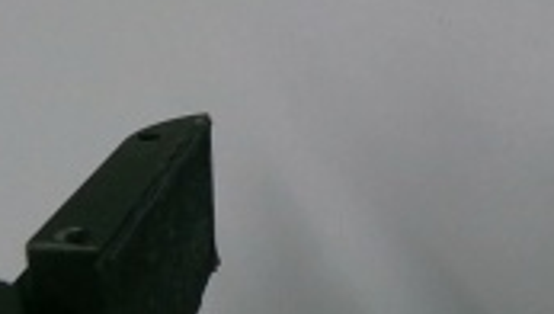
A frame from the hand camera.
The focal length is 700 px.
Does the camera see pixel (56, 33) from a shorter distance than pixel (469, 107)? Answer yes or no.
No
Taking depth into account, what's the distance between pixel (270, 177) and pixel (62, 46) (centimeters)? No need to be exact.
7
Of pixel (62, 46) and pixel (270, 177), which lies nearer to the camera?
pixel (270, 177)
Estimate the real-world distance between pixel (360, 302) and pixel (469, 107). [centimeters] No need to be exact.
5
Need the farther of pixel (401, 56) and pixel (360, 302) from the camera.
pixel (401, 56)
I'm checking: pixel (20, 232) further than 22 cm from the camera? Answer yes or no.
No
